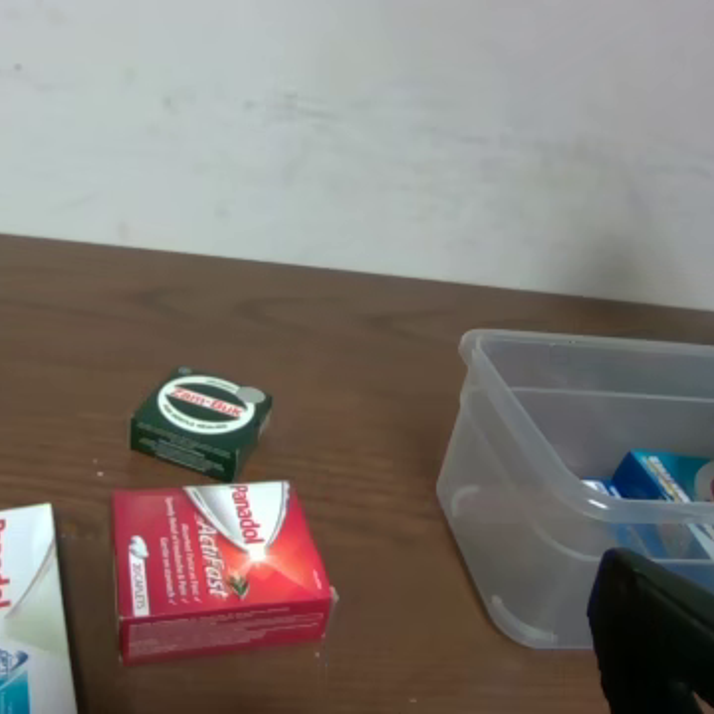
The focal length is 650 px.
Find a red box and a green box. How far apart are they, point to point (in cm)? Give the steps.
Red box: pixel (223, 588), depth ≈ 26.1 cm
Green box: pixel (197, 425), depth ≈ 35.6 cm
Difference across the image ≈ 6.0 cm
Depth difference = 35.6 - 26.1 = 9.5 cm
Straight-line distance = √(difference across the image² + depth difference²) = √(6.0² + 9.5²) = 11.2 cm
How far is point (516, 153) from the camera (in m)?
0.58
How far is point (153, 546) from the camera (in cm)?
27.3
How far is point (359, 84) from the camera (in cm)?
54.0
